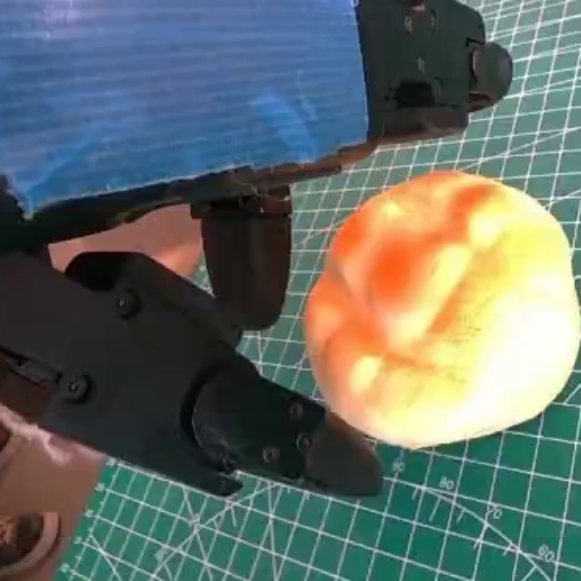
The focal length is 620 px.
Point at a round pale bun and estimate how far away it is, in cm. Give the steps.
Pixel: (444, 325)
Edge pixels: (306, 329), (574, 286)
Size in the image = sqrt((574 - 306)^2 + (329 - 286)^2) = 271 px
Actual size ≈ 7.1 cm
Distance = focal length * actual size / size in the image = 620 * 7.1 / 271 = 16.2 cm
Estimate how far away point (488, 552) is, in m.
0.155
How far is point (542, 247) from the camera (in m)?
0.155
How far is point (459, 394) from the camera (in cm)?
14.9
